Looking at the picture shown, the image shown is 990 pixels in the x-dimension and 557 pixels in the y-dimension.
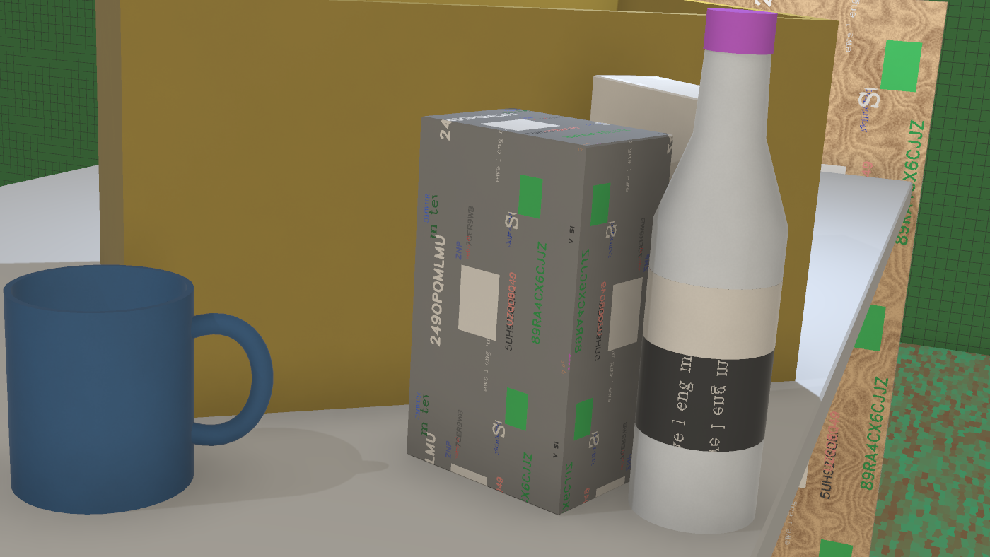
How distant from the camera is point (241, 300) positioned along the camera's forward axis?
2.258 feet

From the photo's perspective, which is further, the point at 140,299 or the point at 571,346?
the point at 140,299

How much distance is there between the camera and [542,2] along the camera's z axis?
1.00 meters

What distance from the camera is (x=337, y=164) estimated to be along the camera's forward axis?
68.6 centimetres

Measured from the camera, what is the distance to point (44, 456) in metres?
0.57

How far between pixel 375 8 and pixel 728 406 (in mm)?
270

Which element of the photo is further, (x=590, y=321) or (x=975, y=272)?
(x=975, y=272)

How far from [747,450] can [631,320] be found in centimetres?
8.0

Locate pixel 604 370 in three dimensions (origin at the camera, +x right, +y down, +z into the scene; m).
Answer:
(0.051, 0.042, 0.608)

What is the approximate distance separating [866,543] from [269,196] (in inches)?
48.38

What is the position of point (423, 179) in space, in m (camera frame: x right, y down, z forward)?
(-0.034, -0.047, 0.626)

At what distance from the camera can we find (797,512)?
170.8 cm

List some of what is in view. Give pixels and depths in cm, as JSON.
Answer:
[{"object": "box", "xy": [532, 300], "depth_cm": 59.4}, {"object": "bottle", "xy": [713, 297], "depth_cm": 56.7}]

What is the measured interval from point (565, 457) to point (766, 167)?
0.518ft

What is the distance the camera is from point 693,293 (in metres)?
0.57

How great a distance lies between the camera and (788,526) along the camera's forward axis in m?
1.72

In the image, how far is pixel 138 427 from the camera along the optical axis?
576mm

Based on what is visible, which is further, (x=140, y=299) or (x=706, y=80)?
(x=140, y=299)
